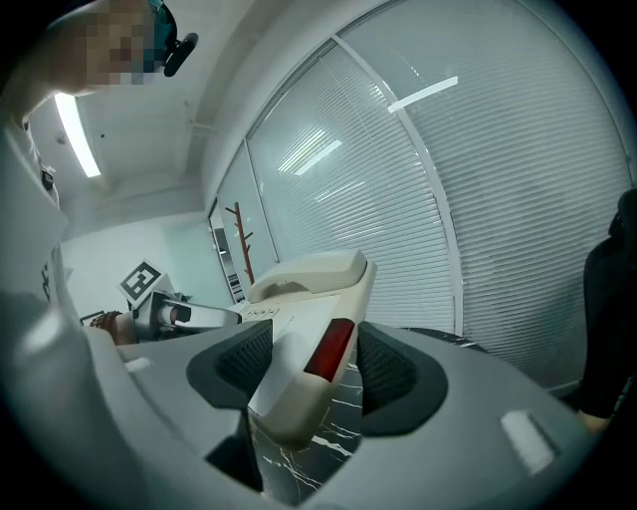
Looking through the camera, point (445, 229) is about 47.2 centimetres away.
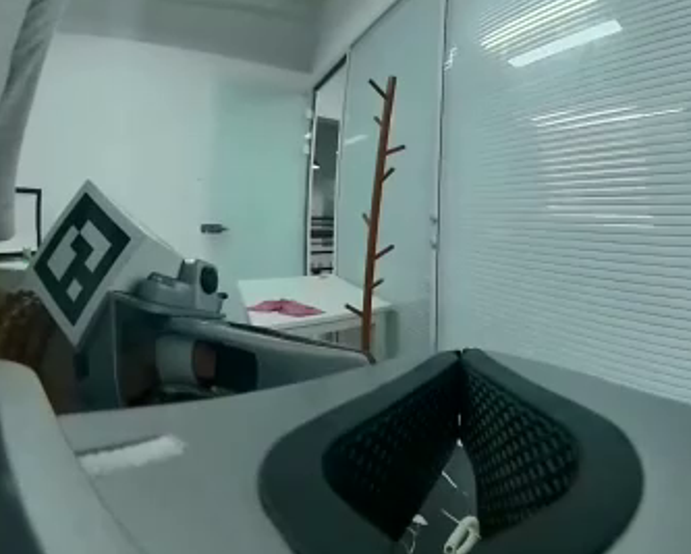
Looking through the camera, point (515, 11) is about 67.7 centimetres away.
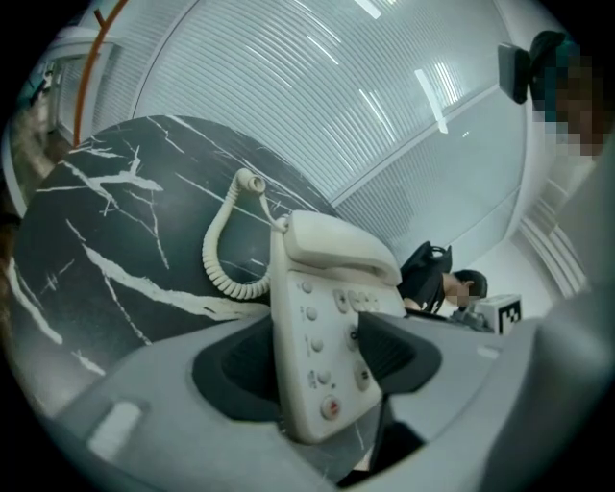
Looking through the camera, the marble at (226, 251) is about 15.3 centimetres away.
